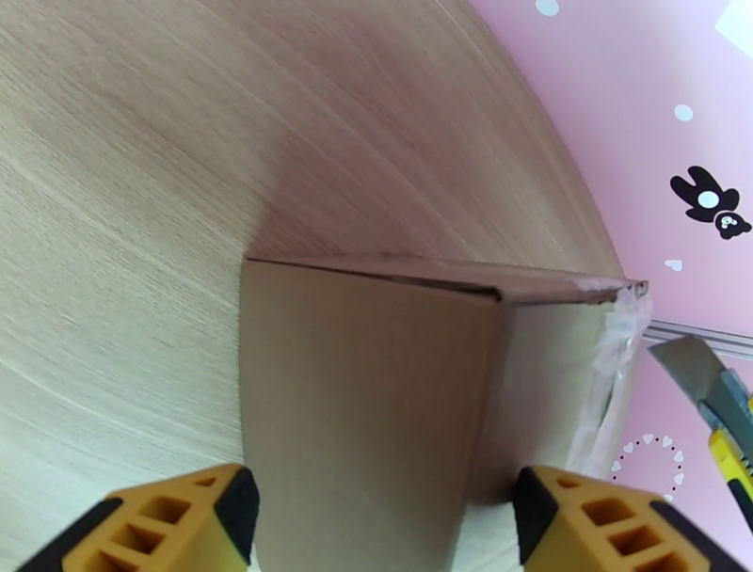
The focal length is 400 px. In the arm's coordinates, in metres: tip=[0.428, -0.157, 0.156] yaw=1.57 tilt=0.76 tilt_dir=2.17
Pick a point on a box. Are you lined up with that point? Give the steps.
Box: pixel (404, 382)
Spot straight below the gripper: (222, 361)
Error right in the picture ≈ 0.011 m
Error up in the picture ≈ 0.024 m (measured in the arm's xy plane; from this camera angle, the point appears below the landing spot)
Picture right, in the arm's axes = (cos(yaw), sin(yaw)) = (cos(1.57), sin(1.57)) = (0.001, 1.000)
Picture up, in the arm's axes = (-sin(yaw), cos(yaw)) = (-1.000, 0.001)
Move = error right × picture right + error up × picture up = 0.011 × (0.001, 1.000) + 0.024 × (-1.000, 0.001) = (-0.024, 0.011) m
Target = tip + move = (0.428, -0.157) + (-0.024, 0.011) = (0.404, -0.146) m
Length of the move = √((-0.024)² + 0.011²) = 0.026 m
Lined up (within 0.02 m)? 0.026 ≥ 0.02, so no
